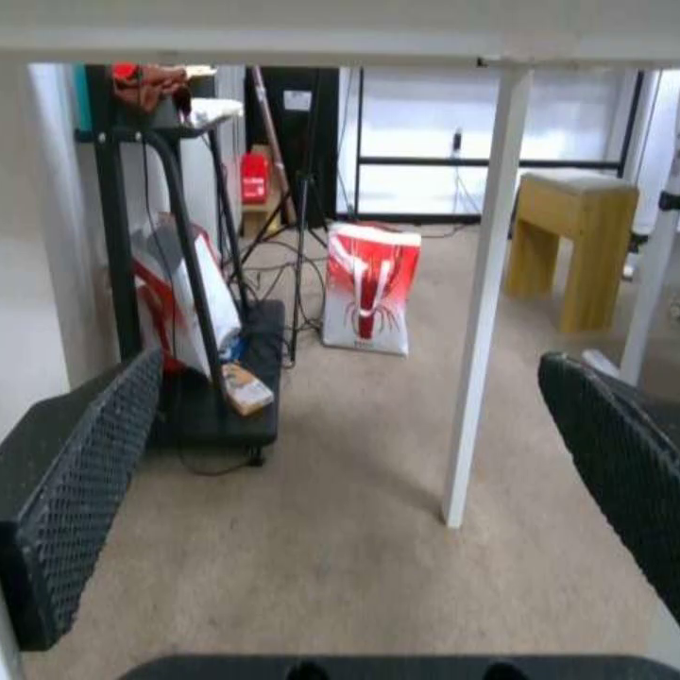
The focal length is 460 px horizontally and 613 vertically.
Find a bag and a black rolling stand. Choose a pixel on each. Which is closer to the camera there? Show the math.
Bag: pixel (372, 261), depth ≈ 145.4 cm
Black rolling stand: pixel (199, 416), depth ≈ 109.7 cm
Comparison: 109.7 < 145.4
Answer: black rolling stand
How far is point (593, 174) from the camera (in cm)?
172.1
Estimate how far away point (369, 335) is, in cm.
152.8
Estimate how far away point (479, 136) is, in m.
2.817
